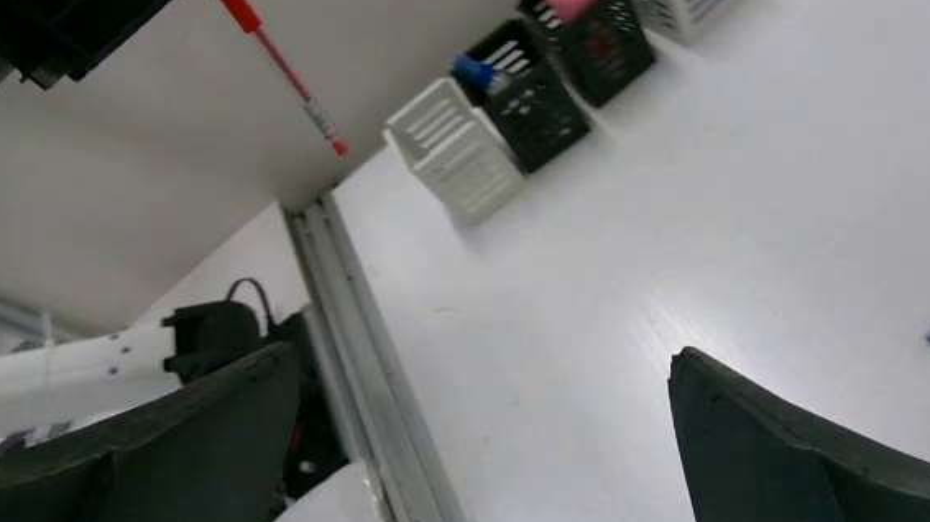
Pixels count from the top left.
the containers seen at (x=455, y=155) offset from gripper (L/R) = 4.3 cm left
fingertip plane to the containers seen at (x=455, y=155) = 37.4 cm
